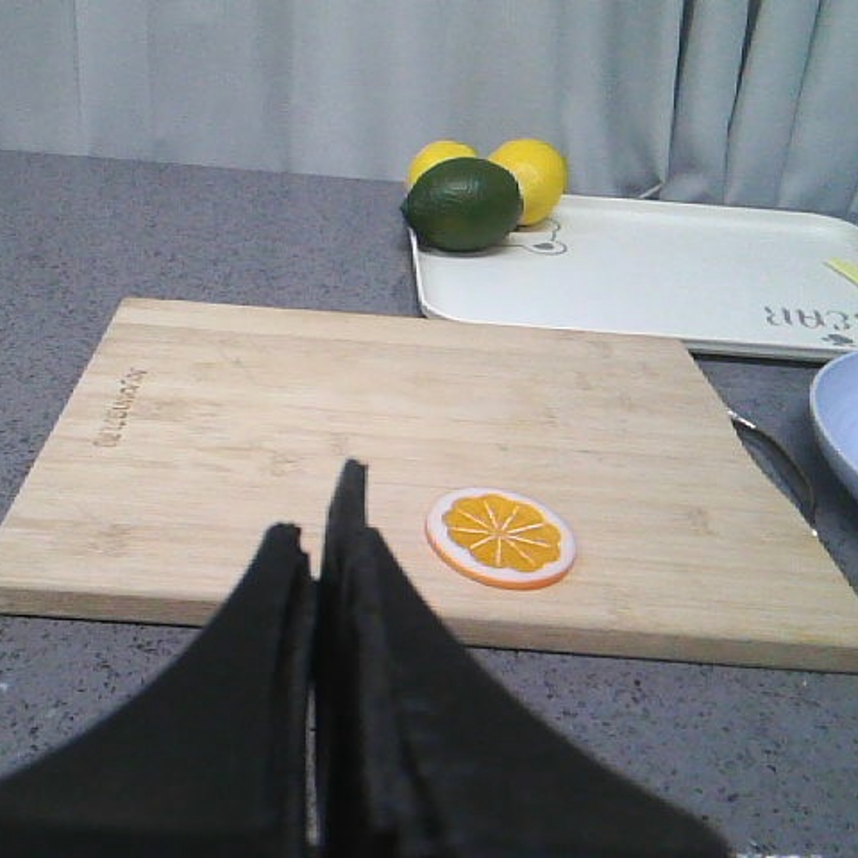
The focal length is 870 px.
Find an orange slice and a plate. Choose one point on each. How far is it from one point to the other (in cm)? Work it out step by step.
Orange slice: pixel (496, 535), depth ≈ 34.3 cm
Plate: pixel (857, 392), depth ≈ 47.6 cm
Gap in the image plane ≈ 22.5 cm
Depth gap = 47.6 - 34.3 = 13.3 cm
Straight-line distance = sqrt(gap in the image plane^2 + depth gap^2) = sqrt(22.5^2 + 13.3^2) = 26.1 cm
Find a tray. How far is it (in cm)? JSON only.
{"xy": [730, 281], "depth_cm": 63.4}
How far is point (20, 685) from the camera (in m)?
0.291
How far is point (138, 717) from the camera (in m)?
0.072
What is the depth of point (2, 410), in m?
0.431
